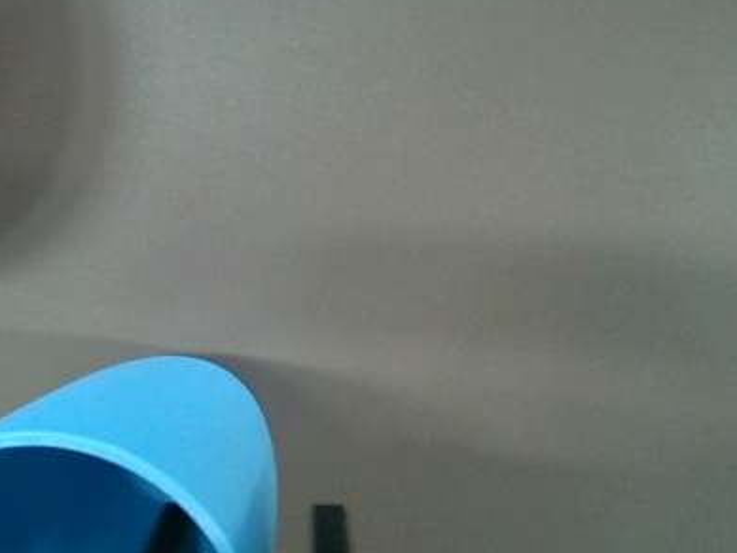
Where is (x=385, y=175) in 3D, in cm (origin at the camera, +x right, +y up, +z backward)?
(0.5, 3.1, -22.6)

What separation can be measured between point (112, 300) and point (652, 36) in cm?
18.3

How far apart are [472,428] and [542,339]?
36mm

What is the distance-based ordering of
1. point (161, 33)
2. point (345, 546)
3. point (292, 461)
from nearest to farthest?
point (345, 546)
point (161, 33)
point (292, 461)

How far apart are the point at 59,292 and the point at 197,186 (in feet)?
0.189

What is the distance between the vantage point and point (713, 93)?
0.735 feet

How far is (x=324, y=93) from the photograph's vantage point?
8.74 inches

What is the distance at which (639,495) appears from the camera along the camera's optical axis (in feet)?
0.795

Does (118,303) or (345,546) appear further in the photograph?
(118,303)

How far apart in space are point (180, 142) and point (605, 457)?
0.167 metres

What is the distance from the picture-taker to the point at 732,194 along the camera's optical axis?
228 mm

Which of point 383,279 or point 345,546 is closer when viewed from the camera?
point 345,546

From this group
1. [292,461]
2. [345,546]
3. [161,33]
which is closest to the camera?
[345,546]

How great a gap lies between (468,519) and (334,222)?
0.107 m

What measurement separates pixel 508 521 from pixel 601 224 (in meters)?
0.100

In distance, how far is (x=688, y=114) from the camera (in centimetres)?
22.5

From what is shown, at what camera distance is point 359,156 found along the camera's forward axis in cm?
22.5

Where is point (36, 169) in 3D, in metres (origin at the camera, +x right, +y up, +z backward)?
(-0.105, 0.034, -0.224)

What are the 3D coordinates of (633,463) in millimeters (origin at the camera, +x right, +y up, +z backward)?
(84, -60, -241)

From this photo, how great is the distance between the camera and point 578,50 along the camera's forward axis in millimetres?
222

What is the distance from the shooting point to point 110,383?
0.560 ft

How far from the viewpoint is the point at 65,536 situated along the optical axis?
0.199 meters
